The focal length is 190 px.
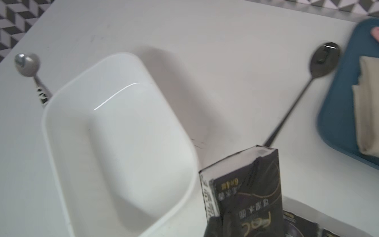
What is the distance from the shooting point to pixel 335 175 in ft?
0.76

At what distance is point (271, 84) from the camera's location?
295 millimetres

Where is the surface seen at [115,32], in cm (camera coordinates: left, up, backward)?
(15.9, 17.6, -42.2)

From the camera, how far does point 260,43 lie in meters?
0.33

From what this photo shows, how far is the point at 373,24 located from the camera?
0.918 feet

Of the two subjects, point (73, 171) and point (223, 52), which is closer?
point (73, 171)

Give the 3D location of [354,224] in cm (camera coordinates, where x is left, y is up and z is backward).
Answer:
(-19.5, -11.5, -21.2)

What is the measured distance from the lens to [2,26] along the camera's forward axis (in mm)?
507

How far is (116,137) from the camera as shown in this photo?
0.33m

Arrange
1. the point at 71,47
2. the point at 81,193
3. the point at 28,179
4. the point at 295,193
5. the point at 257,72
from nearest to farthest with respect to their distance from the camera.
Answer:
the point at 295,193 < the point at 81,193 < the point at 257,72 < the point at 28,179 < the point at 71,47

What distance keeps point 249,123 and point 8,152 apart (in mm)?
433

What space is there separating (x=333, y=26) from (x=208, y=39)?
0.22 metres

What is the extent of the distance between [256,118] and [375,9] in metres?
0.27

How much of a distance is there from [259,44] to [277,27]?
46 millimetres

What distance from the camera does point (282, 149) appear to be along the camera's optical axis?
0.26 m

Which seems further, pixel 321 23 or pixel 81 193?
pixel 321 23

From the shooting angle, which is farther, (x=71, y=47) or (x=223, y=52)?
(x=71, y=47)

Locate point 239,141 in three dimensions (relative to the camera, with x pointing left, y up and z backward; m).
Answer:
(-0.075, -0.031, -0.277)

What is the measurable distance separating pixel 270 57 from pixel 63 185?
0.35 metres

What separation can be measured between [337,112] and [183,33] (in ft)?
0.96

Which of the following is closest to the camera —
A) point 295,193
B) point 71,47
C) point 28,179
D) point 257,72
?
point 295,193

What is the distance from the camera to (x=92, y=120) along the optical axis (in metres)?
0.35

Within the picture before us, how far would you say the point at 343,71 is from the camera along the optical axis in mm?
267
